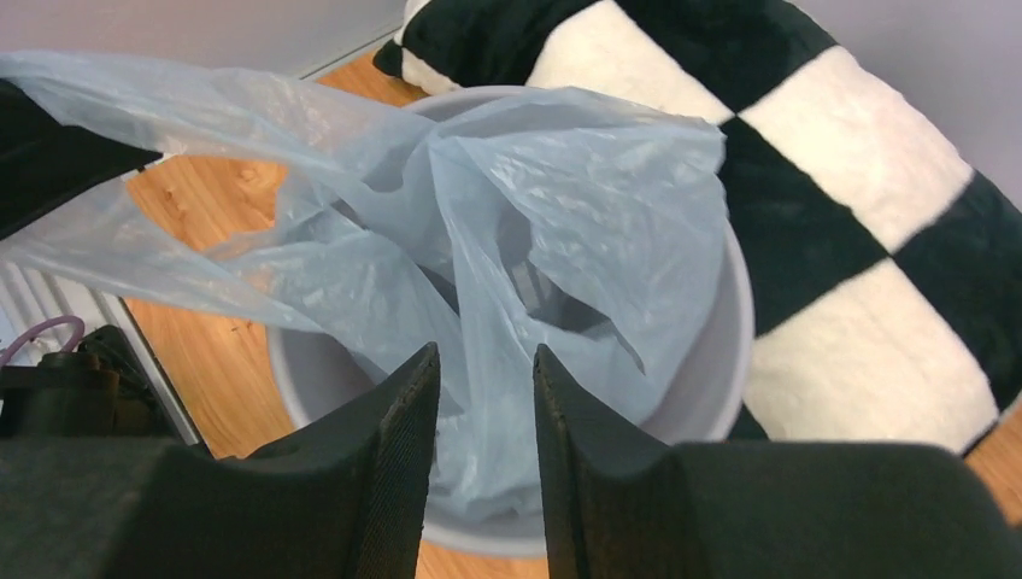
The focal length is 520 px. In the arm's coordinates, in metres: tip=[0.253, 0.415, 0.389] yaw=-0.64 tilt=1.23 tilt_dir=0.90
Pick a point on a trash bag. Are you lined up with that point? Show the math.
Trash bag: at (494, 232)
Where the gripper would land if lowered straight down: (480, 402)
Gap right in the image ≈ 0.005 m
Gap up in the image ≈ 0.082 m
Image right, in the arm's axes = (cos(yaw), sin(yaw)) = (cos(-0.64), sin(-0.64)) = (0.802, -0.597)
Image up, in the arm's axes = (-sin(yaw), cos(yaw)) = (0.597, 0.802)
Move = gap right * image right + gap up * image up = 0.005 * (0.802, -0.597) + 0.082 * (0.597, 0.802) = (0.053, 0.063) m
Target = tip + move = (0.253, 0.415) + (0.053, 0.063) = (0.306, 0.478) m
Length of the move = sqrt(0.053^2 + 0.063^2) = 0.082 m
Lined up (within 0.02 m)? 0.082 >= 0.02, so no
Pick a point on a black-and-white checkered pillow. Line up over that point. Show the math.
Black-and-white checkered pillow: at (877, 229)
Where the gripper would land if lowered straight down: (480, 402)
Gap right in the image ≈ 0.282 m
Gap up in the image ≈ 0.132 m
Image right, in the arm's axes = (cos(yaw), sin(yaw)) = (cos(-0.64), sin(-0.64)) = (0.802, -0.597)
Image up, in the arm's axes = (-sin(yaw), cos(yaw)) = (0.597, 0.802)
Move = gap right * image right + gap up * image up = 0.282 * (0.802, -0.597) + 0.132 * (0.597, 0.802) = (0.305, -0.062) m
Target = tip + move = (0.253, 0.415) + (0.305, -0.062) = (0.558, 0.353) m
Length of the move = sqrt(0.305^2 + (-0.062)^2) = 0.311 m
Lined up already (within 0.02 m)? 0.311 >= 0.02, so no
